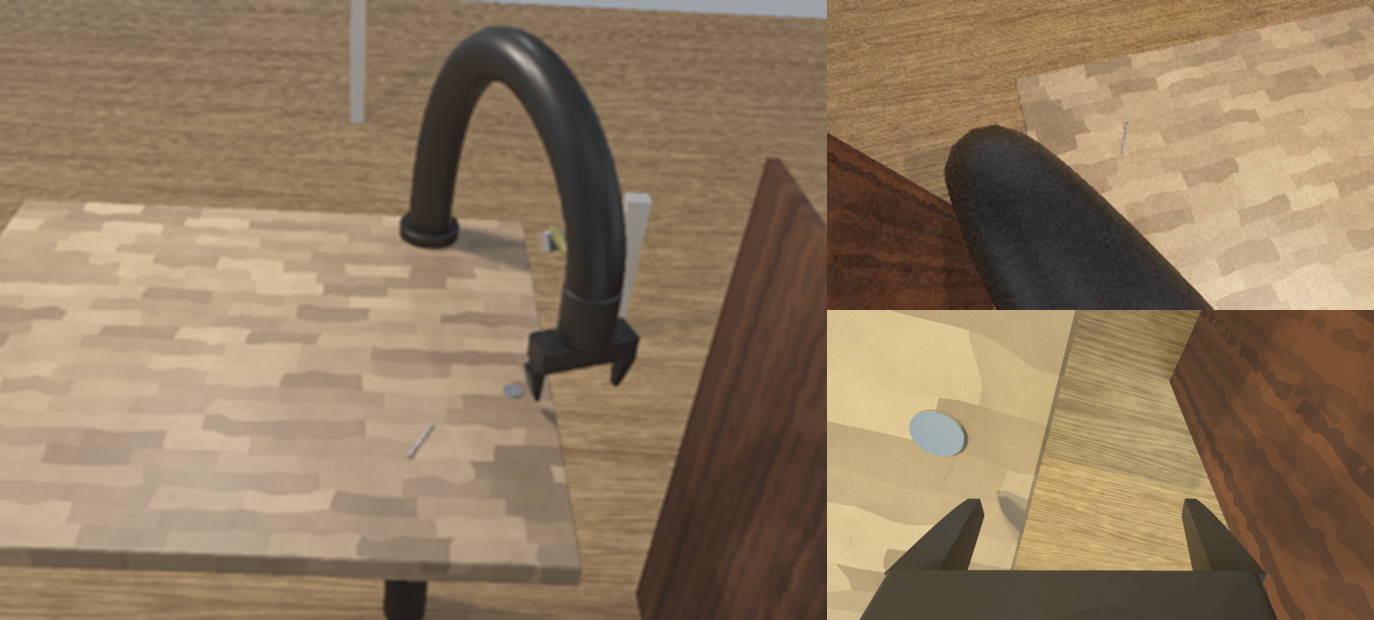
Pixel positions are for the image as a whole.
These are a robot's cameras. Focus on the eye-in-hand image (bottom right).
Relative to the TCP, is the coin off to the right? no
